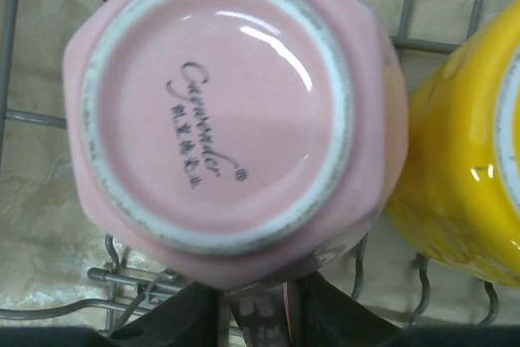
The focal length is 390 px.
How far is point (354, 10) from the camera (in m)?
0.064
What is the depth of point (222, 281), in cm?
7.4
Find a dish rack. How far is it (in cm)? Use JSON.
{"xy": [152, 291], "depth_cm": 18.7}
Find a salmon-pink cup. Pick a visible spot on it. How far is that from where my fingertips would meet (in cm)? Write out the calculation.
Where the fingertips would meet: pixel (258, 258), depth ~ 15.0 cm
Salmon-pink cup: pixel (236, 101), depth ~ 6.8 cm
Forward = object depth - fingertip depth = 6.8 - 15.0 = -8.2 cm
Right of the fingertips ~ -0.3 cm
Down from the fingertips ~ -3.6 cm
Distance = sqrt(forward**2 + right**2 + down**2) = sqrt((-8.2)**2 + (-0.3)**2 + (-3.6)**2) = 9.0 cm
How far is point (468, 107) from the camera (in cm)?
8.8
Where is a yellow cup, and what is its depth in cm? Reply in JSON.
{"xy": [480, 201], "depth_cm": 8.8}
